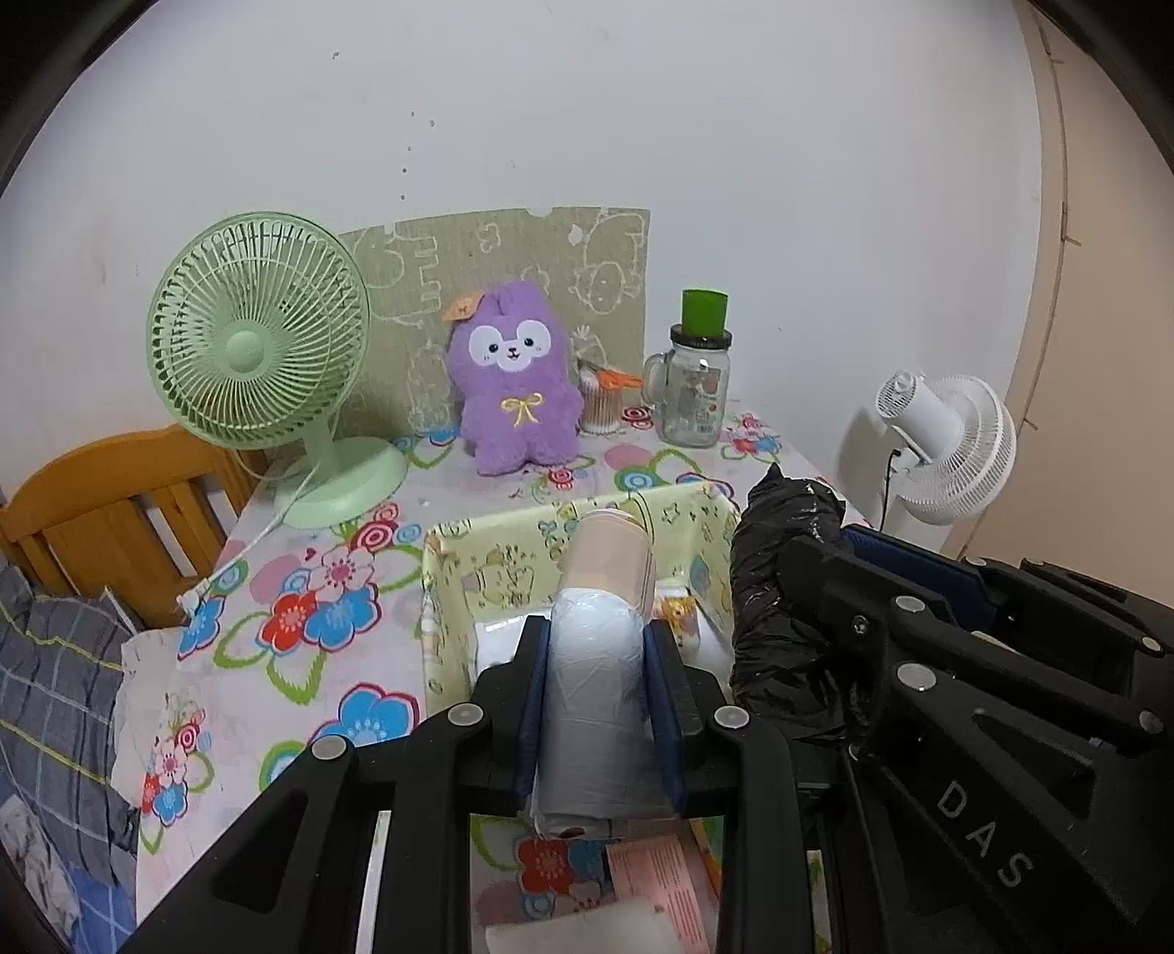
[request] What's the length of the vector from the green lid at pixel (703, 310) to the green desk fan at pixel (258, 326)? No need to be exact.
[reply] roughly 429 millimetres
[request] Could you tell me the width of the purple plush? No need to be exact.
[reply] roughly 121 millimetres
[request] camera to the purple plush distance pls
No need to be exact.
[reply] roughly 454 millimetres
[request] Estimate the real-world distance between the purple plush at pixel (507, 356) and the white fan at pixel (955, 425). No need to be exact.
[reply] roughly 710 millimetres
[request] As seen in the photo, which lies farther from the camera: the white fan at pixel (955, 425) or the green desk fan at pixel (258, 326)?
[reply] the white fan
